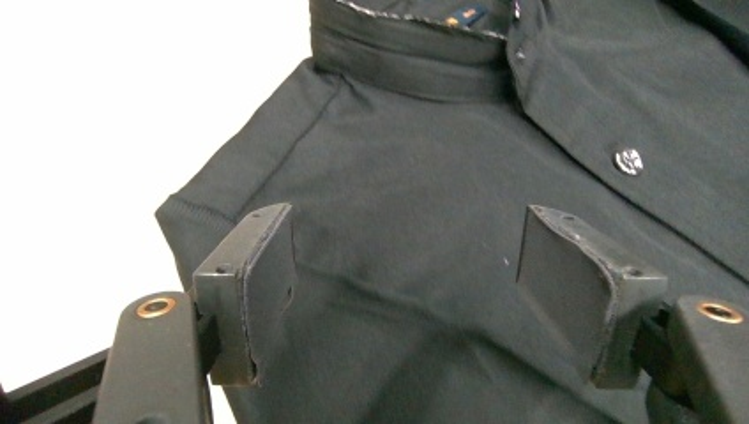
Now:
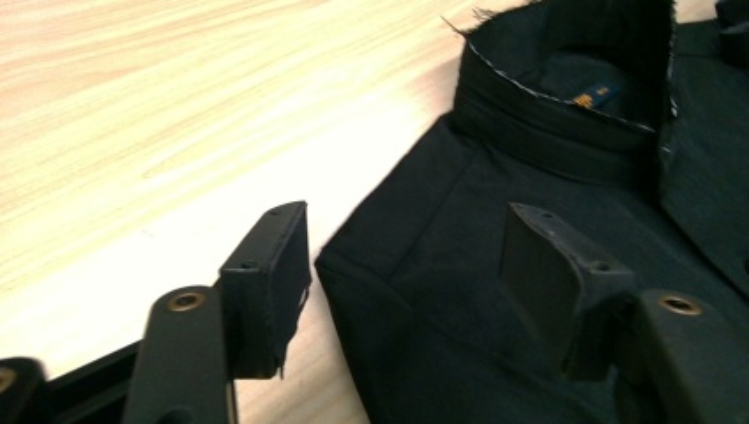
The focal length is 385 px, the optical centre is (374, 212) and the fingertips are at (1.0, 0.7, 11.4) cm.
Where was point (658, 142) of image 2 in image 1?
[507, 48]
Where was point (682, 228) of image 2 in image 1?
[549, 133]
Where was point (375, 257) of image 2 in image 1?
[226, 199]
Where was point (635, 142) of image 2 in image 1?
[491, 52]
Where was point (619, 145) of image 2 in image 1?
[477, 58]
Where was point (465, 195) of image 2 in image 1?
[327, 131]
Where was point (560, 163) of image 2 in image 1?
[421, 85]
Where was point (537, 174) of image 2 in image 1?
[402, 100]
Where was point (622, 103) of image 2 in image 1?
[487, 20]
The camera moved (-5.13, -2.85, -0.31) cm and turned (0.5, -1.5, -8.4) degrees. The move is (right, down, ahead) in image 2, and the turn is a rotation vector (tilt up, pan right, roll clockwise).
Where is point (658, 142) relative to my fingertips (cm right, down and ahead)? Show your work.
Same point in image 1: (507, 48)
Lens distortion: small
Without the rotation = (507, 48) rotated by (-0.5, 1.5, 8.4) degrees = (540, 72)
Disparity in x = 540 − 658 = -118 px
Pixels from centre = 540 − 374 = 166 px
Depth = (focal length × move right − pixels from centre × move ahead) / disparity = (385 × (-5.13) − 166 × (-0.31)) / (-118) = (-1975.05 − (-51.46)) / (-118) = -1923.59 / (-118) = 16.3 cm
Right of the camera = (x − centre x) × depth / focal length = (658 − 374) × 16.3 / 385 = 12.0 cm
Down from the camera = (y − centre y) × depth / focal length = (142 − 212) × 16.3 / 385 = -3.0 cm
Offset = (right, down, depth) − fingertips = (12.0, -3.0, 16.3) − (1.0, 0.7, 11.4) = (11.0, -3.7, 4.9) cm
Is that point where the fingertips would close? no
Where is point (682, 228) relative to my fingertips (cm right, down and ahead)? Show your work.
Same point in image 1: (549, 133)
Lens distortion: small
Without the rotation = (549, 133) rotated by (-0.5, 1.5, 8.4) degrees = (571, 163)
Disparity in x = 571 − 682 = -111 px
Pixels from centre = 571 − 374 = 197 px
Depth = (focal length × move right − pixels from centre × move ahead) / disparity = (385 × (-5.13) − 197 × (-0.31)) / (-111) = (-1975.05 − (-61.07)) / (-111) = -1913.98 / (-111) = 17.2 cm
Right of the camera ≈ 13.9 cm
Down from the camera ≈ 0.8 cm
Offset = (right, down, depth) − fingertips = (13.9, 0.8, 17.2) − (1.0, 0.7, 11.4) = (12.9, 0.1, 5.8) cm
Is that point where the fingertips would close? no
